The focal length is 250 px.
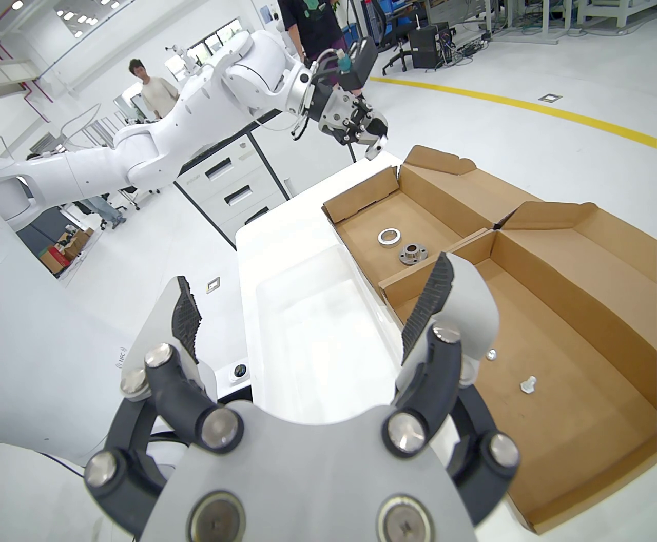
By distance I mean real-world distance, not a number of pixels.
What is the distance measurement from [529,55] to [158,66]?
5886 millimetres

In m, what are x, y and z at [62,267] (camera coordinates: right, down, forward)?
(-3.550, 0.076, 3.348)

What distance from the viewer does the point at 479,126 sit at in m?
1.827

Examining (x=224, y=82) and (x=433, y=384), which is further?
(x=224, y=82)

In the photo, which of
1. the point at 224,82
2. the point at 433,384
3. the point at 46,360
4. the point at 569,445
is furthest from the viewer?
the point at 224,82

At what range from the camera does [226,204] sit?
1.108 meters

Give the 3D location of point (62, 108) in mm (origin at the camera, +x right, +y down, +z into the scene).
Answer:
(-4814, -2938, 4370)

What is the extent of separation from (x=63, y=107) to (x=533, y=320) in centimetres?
717.2

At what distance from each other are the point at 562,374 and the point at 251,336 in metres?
0.526

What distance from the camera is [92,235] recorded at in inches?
160.26

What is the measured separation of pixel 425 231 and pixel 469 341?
1.651 ft

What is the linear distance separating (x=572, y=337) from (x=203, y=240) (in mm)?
2527

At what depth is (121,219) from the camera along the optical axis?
12.562ft

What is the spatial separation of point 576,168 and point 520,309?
1542 mm

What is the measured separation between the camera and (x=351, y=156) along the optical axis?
3.719ft

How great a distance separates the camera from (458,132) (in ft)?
6.195

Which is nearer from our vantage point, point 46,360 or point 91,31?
point 46,360

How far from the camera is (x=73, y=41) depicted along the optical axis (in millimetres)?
3966

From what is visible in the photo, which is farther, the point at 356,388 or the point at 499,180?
the point at 499,180

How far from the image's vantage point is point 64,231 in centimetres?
360.7

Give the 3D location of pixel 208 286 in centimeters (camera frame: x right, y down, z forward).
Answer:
(-80.9, 17.9, 185.1)

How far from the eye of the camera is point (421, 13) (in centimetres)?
292.0

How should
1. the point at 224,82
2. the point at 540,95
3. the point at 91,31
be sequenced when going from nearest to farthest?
1. the point at 224,82
2. the point at 540,95
3. the point at 91,31
